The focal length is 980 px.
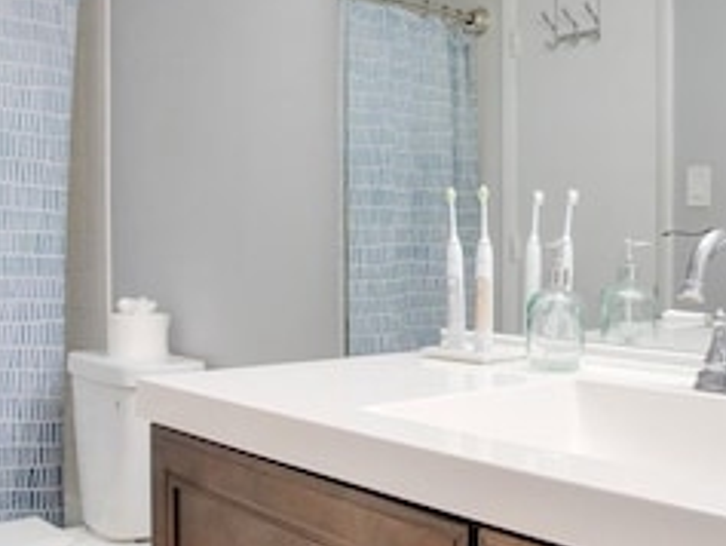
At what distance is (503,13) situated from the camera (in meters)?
1.63

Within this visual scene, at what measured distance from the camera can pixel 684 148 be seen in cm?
138

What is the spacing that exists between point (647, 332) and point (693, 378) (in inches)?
6.1

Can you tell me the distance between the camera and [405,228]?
1827 millimetres

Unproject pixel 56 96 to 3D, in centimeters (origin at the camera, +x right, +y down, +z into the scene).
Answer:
(-82, -48, 270)

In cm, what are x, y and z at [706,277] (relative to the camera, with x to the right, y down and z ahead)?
(49, 1, 136)

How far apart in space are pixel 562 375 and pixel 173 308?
1.34m

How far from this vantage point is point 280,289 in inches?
83.3

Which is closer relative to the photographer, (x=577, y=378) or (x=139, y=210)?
(x=577, y=378)

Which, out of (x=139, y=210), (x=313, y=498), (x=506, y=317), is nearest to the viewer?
(x=313, y=498)

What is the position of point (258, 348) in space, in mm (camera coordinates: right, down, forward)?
(-222, 161, 2191)

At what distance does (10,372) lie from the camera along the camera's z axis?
8.63ft

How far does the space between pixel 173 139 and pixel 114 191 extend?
1.21 ft

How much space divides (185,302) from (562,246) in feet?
3.78

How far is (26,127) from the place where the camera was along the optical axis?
2636 mm

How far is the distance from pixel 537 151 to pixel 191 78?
107cm

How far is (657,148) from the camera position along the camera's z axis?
56.1 inches

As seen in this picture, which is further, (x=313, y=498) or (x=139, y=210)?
(x=139, y=210)

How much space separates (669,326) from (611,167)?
266 millimetres

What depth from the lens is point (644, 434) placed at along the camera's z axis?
1.20 meters

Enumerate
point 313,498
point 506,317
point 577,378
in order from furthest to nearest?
point 506,317
point 577,378
point 313,498

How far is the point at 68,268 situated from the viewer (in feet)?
9.79

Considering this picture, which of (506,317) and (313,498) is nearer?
(313,498)
